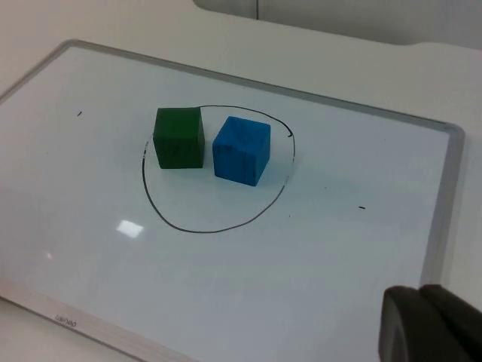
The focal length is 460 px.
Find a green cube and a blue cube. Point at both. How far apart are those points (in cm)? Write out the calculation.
Green cube: at (178, 136), depth ≈ 48.8 cm
Blue cube: at (242, 145), depth ≈ 47.3 cm
Offset across the image ≈ 6.9 cm
Depth offset = 48.8 - 47.3 = 1.5 cm
Distance = √(offset across the image² + depth offset²) = √(6.9² + 1.5²) = 7.1 cm
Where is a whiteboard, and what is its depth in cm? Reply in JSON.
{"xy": [283, 286], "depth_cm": 42.3}
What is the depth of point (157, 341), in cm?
39.1
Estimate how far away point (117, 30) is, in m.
0.735
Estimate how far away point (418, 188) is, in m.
0.500
